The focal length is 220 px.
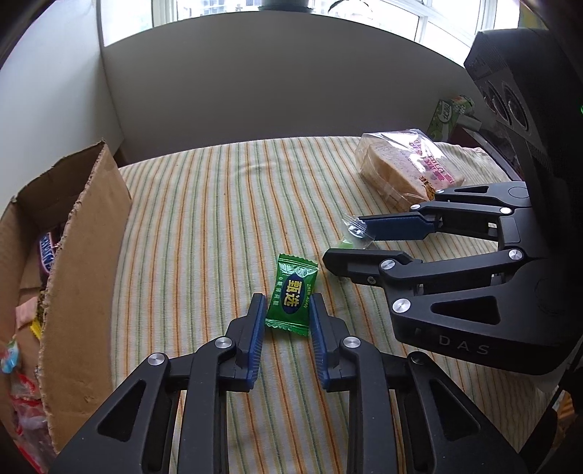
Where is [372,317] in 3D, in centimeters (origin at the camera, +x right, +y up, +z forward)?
(5.1, -4.6, 12.4)

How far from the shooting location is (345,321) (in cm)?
12.3

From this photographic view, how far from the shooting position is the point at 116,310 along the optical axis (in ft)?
0.364

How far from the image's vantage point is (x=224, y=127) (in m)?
0.577

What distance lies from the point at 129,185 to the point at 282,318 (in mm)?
193

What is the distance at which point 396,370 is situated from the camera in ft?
0.207

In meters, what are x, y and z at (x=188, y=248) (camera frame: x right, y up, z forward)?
(-0.067, -0.004, 0.143)

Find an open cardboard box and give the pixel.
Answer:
[87, 237]

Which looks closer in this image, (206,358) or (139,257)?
(206,358)

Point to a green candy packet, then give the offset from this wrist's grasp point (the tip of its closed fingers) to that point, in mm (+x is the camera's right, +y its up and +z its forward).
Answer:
(292, 295), offset (3, 5, -8)

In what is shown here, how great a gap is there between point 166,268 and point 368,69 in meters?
0.724

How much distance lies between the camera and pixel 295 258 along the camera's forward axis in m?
0.137

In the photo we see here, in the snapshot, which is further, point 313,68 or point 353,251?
point 313,68

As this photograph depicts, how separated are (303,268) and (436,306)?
8.3 centimetres

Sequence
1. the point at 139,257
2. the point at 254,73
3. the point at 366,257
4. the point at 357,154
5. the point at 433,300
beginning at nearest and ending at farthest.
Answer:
the point at 433,300 < the point at 366,257 < the point at 139,257 < the point at 357,154 < the point at 254,73

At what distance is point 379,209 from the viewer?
177 millimetres

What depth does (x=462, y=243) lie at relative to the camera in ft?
0.536

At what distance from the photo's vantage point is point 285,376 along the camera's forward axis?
0.102m

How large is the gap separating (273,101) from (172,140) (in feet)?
1.044

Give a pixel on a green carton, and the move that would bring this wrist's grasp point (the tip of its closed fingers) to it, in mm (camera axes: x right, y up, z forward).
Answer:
[446, 113], offset (597, 518, 449)
